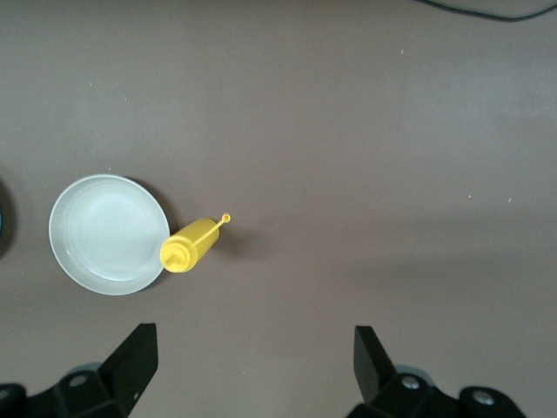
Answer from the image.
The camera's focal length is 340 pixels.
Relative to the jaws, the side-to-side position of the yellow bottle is 10.3 cm to the left.
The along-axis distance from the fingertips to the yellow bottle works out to 24.5 cm.
